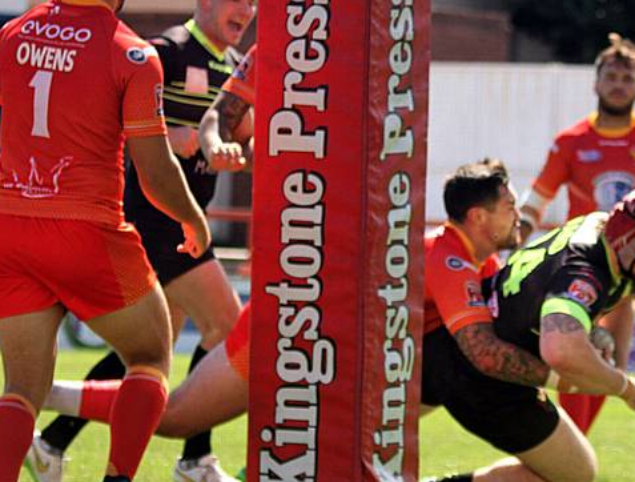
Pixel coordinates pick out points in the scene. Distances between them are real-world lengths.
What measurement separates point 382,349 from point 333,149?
0.66 m

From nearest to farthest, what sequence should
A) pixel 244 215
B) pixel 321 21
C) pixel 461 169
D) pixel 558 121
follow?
pixel 321 21 < pixel 461 169 < pixel 244 215 < pixel 558 121

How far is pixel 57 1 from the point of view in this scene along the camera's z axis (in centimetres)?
1158

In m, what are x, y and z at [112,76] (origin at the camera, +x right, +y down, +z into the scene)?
(-0.63, -0.50, 11.26)

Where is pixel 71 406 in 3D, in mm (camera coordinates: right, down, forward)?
(-981, 660, 14643)

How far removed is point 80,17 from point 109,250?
738 mm

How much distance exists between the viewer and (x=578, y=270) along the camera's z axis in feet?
42.0

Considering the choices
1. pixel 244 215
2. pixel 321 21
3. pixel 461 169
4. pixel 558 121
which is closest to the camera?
pixel 321 21

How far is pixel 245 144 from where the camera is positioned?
16.1 metres

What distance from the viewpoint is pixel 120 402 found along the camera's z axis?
39.0ft

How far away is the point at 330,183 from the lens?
11353 mm

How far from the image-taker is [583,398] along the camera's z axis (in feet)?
58.7

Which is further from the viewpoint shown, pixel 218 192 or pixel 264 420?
pixel 218 192

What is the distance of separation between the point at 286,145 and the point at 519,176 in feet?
155

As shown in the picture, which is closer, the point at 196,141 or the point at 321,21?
the point at 321,21

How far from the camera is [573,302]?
1263cm

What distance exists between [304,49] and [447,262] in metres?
2.81

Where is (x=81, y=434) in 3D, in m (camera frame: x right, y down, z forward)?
(-1.32, 1.09, 20.65)

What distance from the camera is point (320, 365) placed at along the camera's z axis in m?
11.4

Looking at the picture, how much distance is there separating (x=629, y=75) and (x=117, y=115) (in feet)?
26.1

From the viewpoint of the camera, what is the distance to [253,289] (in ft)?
38.1

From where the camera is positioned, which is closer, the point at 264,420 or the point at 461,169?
the point at 264,420

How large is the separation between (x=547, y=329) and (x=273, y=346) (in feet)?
4.59
